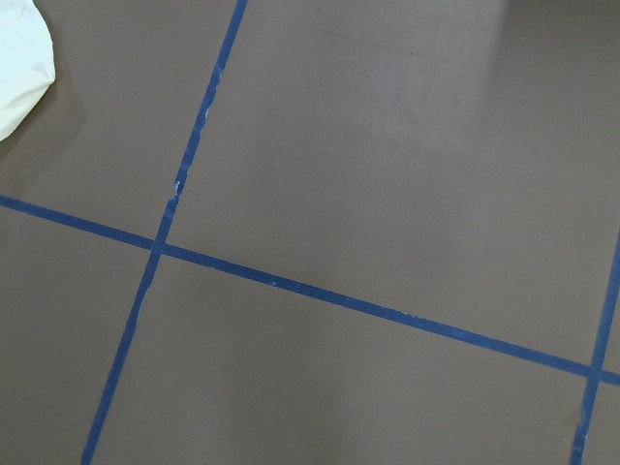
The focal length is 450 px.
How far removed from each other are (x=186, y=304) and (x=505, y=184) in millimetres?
309

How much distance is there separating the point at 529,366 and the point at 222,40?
0.413 m

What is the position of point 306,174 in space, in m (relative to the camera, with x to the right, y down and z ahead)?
(-0.004, -0.052, 0.416)

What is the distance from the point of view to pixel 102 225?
41.7 cm

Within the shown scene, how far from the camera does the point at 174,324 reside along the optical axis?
1.323 feet

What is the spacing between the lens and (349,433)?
38.7cm

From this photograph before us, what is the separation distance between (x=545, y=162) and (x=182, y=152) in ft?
1.105

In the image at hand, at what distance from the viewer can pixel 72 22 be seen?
0.445 meters

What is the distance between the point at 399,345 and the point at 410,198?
13.2cm

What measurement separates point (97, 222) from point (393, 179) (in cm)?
27.8

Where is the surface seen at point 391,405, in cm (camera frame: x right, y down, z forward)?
(7.0, 15.1, 38.9)

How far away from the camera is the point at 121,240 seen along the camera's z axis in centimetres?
41.4

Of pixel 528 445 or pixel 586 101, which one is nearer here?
pixel 528 445

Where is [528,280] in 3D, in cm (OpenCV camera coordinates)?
(19.3, 4.4, 39.7)

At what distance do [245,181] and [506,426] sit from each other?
0.315 metres

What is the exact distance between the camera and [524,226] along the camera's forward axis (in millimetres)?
403

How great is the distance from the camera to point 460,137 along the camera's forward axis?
0.416m

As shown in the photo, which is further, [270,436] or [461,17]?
[461,17]

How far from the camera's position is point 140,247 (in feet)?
1.355

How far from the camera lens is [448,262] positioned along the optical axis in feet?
1.319

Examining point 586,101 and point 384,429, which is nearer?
point 384,429
